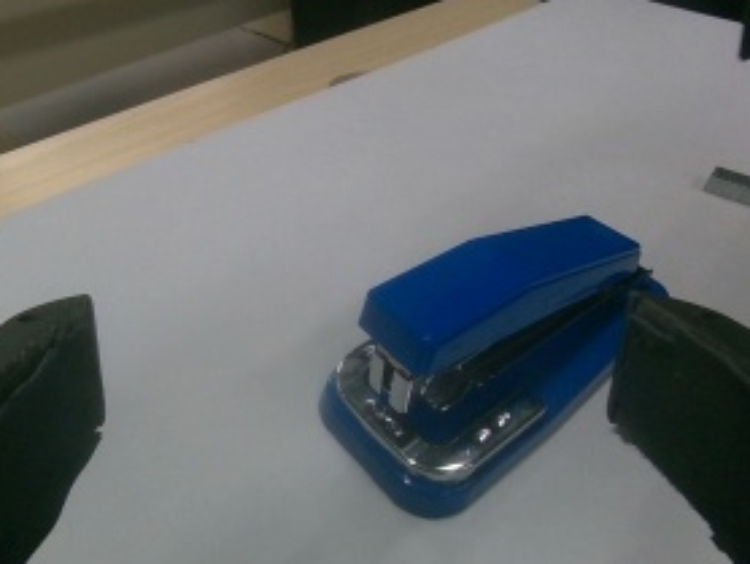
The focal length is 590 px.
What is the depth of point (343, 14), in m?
1.197
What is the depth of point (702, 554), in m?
0.157
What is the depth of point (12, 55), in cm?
127.1
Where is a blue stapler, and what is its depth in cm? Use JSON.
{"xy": [492, 327], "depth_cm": 15.3}
